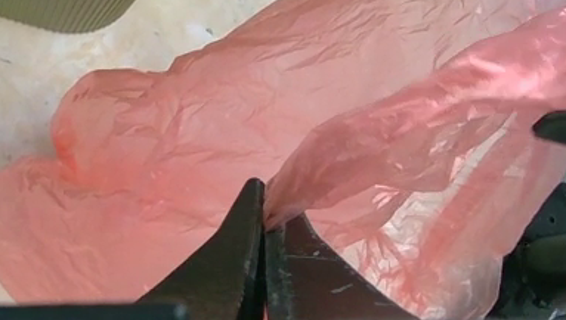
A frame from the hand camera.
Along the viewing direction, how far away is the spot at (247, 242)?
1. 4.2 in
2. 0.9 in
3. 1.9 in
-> 1. 4.2 in
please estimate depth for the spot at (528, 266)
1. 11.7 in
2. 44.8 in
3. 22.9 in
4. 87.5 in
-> 3. 22.9 in
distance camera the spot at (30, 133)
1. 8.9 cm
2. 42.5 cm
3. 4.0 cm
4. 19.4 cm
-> 2. 42.5 cm
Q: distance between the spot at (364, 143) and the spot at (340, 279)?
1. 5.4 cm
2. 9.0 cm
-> 1. 5.4 cm
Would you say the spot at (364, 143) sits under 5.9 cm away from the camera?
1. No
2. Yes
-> 1. No
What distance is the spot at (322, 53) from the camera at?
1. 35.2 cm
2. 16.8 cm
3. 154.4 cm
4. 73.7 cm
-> 2. 16.8 cm
